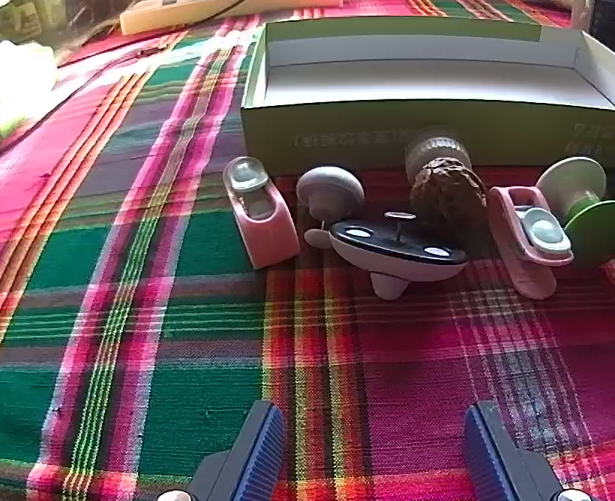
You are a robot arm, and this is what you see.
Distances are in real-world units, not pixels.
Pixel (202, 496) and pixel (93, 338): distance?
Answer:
9.6 cm.
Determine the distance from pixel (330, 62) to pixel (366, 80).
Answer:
4.2 cm.
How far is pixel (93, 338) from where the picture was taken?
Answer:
15.2 cm.
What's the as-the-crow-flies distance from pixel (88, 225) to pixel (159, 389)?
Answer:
10.3 cm.
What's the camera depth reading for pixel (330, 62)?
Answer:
30.6 cm.
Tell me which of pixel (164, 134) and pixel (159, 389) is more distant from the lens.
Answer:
Pixel (164, 134).
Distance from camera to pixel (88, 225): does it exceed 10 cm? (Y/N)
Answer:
Y.
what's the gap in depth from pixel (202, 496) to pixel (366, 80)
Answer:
20.3 cm.
